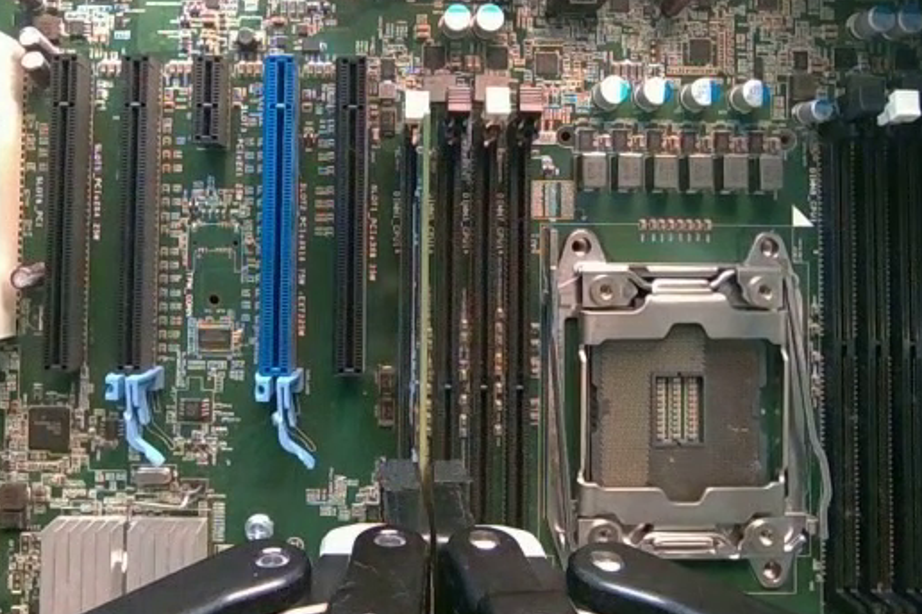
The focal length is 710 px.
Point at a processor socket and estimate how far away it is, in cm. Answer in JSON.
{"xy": [678, 398], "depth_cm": 20.3}
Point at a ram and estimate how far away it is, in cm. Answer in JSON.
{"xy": [419, 291], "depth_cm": 19.8}
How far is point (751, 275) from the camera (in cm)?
20.3
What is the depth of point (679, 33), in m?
0.21
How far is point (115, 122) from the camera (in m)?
0.21
